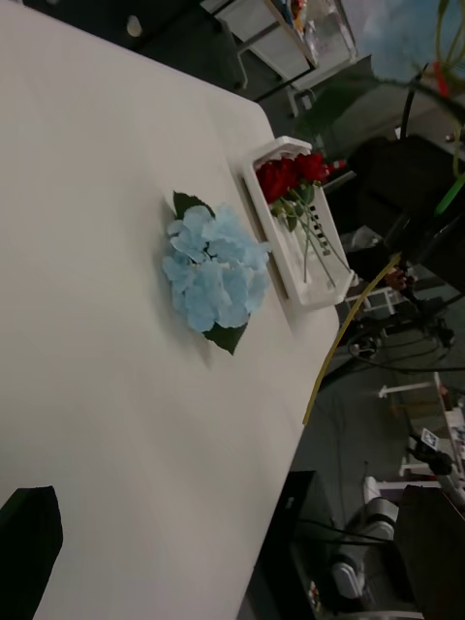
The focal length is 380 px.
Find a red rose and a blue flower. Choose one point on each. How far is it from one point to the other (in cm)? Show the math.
Red rose: pixel (314, 167), depth ≈ 86.1 cm
Blue flower: pixel (208, 269), depth ≈ 47.1 cm
Offset in the image plane ≈ 35.1 cm
Depth offset = 86.1 − 47.1 = 39.0 cm
Distance = √(offset in the image plane² + depth offset²) = √(35.1² + 39.0²) = 52.5 cm
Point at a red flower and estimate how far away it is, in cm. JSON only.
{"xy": [273, 179], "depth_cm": 79.1}
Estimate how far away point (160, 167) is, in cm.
55.9
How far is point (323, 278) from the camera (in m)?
1.04
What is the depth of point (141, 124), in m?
0.55
